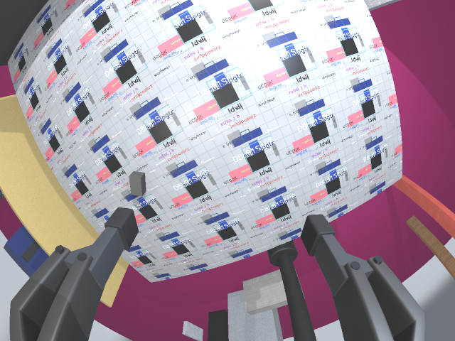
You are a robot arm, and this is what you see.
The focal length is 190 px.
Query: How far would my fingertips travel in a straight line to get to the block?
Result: 35.4cm
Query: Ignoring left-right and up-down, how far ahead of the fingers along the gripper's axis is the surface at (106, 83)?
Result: 29.4cm
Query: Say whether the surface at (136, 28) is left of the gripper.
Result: yes
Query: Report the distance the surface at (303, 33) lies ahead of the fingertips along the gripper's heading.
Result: 29.2cm
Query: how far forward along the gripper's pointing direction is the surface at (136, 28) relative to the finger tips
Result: 29.1cm
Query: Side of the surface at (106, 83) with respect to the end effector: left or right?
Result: left
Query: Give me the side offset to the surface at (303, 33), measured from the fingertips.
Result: 16.3cm right
